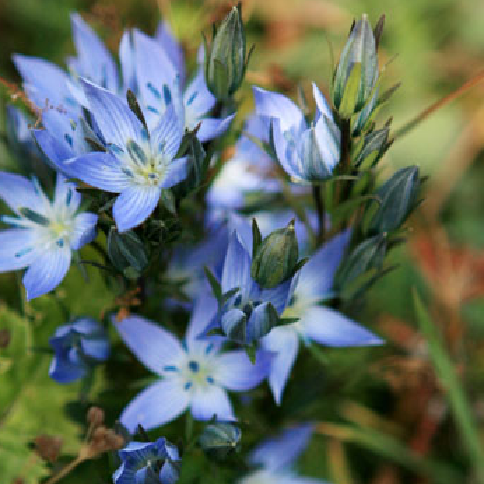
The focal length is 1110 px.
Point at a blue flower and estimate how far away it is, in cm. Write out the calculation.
Pixel: (312, 315)
Opposite edges: (277, 402), (347, 232)
Size in the image = sqrt((347 - 277)^2 + (402 - 232)^2) = 184 px
True size: about 4.4 cm
Distance from the camera = focal length * true size / size in the image = 1110 * 4.4 / 184 = 26.5 cm
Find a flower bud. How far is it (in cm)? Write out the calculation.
Pixel: (356, 70)
Opposite edges: (346, 118), (367, 16)
Size in the image = sqrt((367 - 346)^2 + (118 - 16)^2) = 104 px
True size: about 2.2 cm
Distance from the camera = focal length * true size / size in the image = 1110 * 2.2 / 104 = 23.5 cm
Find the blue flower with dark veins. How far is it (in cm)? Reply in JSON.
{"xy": [31, 231], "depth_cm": 25.8}
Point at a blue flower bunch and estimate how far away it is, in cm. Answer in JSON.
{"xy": [199, 267], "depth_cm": 27.1}
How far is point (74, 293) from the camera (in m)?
0.281
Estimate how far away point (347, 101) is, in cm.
23.7
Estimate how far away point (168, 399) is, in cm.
25.8
